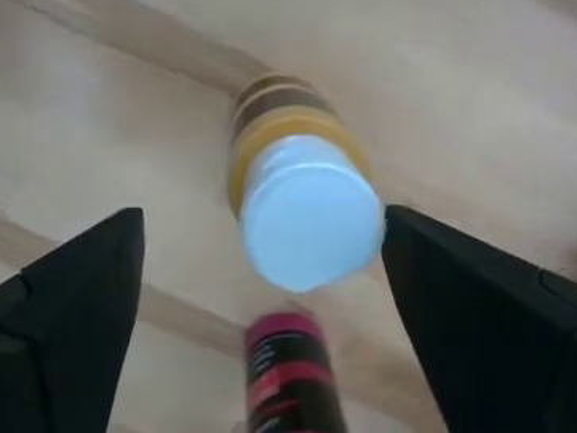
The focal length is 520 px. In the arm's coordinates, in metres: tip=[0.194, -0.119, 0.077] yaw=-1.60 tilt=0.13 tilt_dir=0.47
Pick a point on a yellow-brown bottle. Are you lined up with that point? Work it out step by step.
Yellow-brown bottle: at (293, 157)
Spot straight below the gripper: (277, 233)
Gap right in the picture ≈ 0.002 m
Gap up in the picture ≈ 0.018 m
Picture right, in the arm's axes = (cos(yaw), sin(yaw)) = (cos(-1.60), sin(-1.60)) = (-0.029, -1.000)
Picture up, in the arm's axes = (-sin(yaw), cos(yaw)) = (1.000, -0.029)
Move = gap right × picture right + gap up × picture up = 0.002 × (-0.029, -1.000) + 0.018 × (1.000, -0.029) = (0.018, -0.003) m
Goal = tip + move = (0.194, -0.119) + (0.018, -0.003) = (0.212, -0.122) m
Distance to move = √(0.018² + (-0.003)²) = 0.018 m
Lined up (within 0.02 m)? 0.018 < 0.02, so yes
